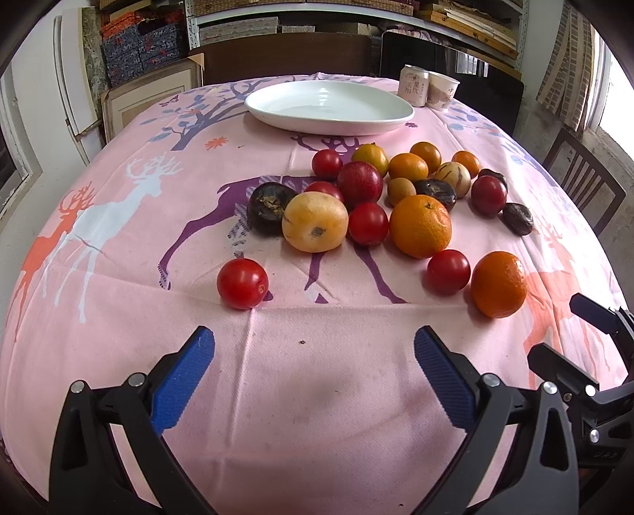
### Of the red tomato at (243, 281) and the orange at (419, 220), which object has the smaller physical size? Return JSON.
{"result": "red tomato"}

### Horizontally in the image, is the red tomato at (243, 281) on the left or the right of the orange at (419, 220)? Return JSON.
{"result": "left"}

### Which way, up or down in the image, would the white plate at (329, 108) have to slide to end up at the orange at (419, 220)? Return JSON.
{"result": "down"}

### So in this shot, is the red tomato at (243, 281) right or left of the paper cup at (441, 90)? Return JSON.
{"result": "left"}

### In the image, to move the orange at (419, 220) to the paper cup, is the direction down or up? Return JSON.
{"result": "up"}

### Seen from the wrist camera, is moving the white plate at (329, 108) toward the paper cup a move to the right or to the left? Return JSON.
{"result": "right"}

